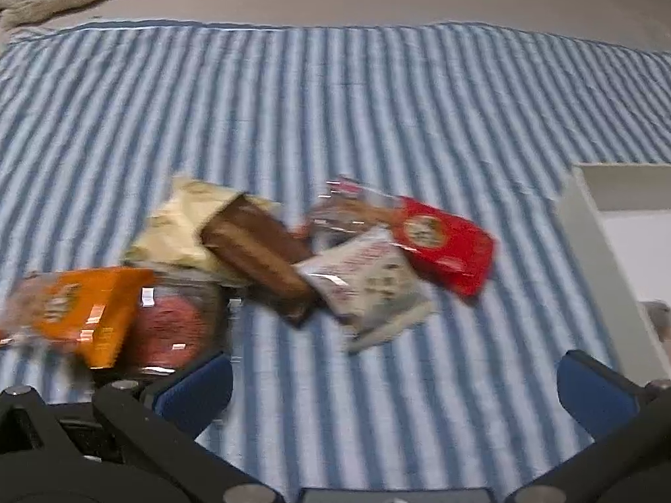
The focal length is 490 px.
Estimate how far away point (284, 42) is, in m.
0.49
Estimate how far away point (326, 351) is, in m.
0.29
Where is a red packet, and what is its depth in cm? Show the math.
Pixel: (452, 251)
Edges: (394, 222), (488, 269)
Span in pixels = √((488 - 394)² + (269 - 222)²) = 105 px
Actual span ≈ 7.3 cm
Distance = focal length × actual span / span in pixels = 490 × 7.3 / 105 = 34.1 cm
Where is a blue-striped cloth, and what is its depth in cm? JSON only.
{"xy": [53, 161], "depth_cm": 33.5}
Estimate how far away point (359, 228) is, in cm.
33.5
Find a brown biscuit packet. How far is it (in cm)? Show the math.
Pixel: (243, 235)
Edges: (217, 212), (316, 299)
Span in pixels = √((316 - 217)² + (299 - 212)²) = 132 px
Actual span ≈ 8.4 cm
Distance = focal length × actual span / span in pixels = 490 × 8.4 / 132 = 31.2 cm
